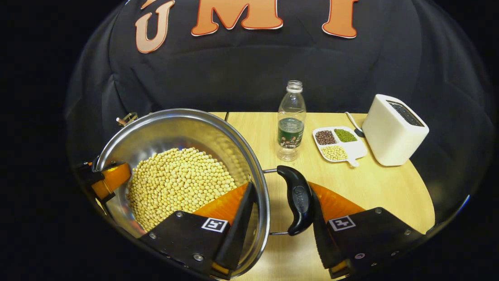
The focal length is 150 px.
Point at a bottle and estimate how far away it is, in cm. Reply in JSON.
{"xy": [292, 107], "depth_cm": 24.7}
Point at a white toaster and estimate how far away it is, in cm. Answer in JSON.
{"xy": [395, 128], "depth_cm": 23.7}
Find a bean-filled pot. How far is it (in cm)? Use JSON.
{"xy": [173, 126], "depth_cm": 18.6}
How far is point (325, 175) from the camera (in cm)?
30.9
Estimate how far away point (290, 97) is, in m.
0.242
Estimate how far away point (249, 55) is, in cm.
43.5
